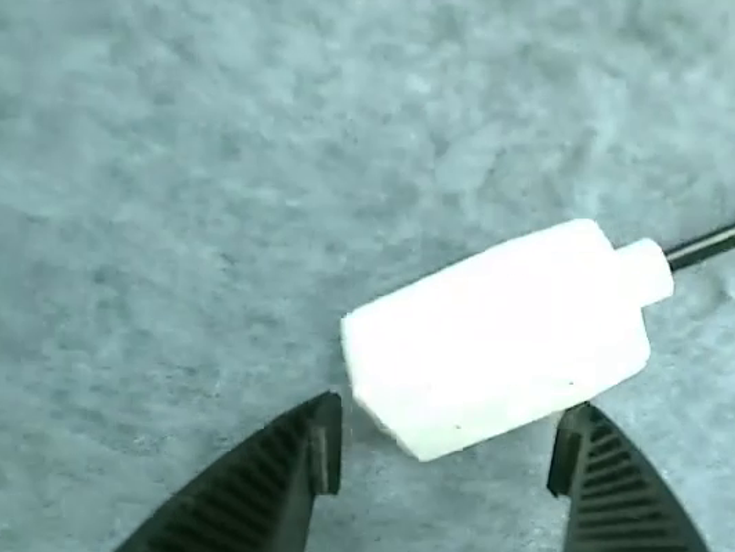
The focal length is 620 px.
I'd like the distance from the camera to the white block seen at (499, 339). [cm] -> 10.5 cm
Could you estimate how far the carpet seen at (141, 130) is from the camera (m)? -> 0.108 m
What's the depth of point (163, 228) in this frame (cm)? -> 11.7 cm
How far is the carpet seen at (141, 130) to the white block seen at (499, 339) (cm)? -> 7.0 cm
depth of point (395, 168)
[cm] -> 11.2 cm
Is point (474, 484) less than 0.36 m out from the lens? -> Yep
